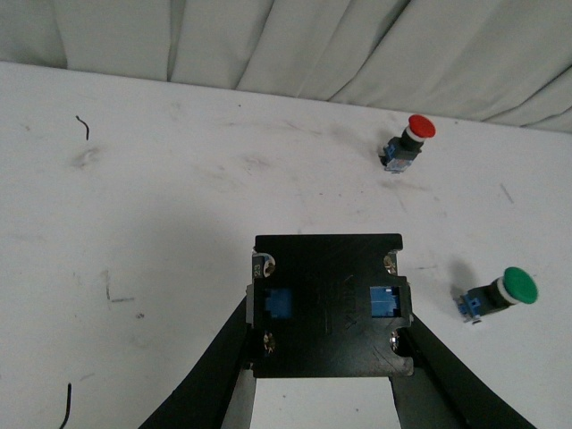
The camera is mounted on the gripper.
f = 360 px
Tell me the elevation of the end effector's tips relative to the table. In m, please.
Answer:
Approx. 0.212m
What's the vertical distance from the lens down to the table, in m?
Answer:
Approx. 0.300m
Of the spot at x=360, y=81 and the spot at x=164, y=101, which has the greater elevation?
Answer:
The spot at x=360, y=81
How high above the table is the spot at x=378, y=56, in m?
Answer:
Approx. 0.094m
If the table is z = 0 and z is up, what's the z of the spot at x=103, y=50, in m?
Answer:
Approx. 0.040m
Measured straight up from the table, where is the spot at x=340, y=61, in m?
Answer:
Approx. 0.078m
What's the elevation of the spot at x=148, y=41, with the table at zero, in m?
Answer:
Approx. 0.061m
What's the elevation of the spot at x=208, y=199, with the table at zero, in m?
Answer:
Approx. 0.000m
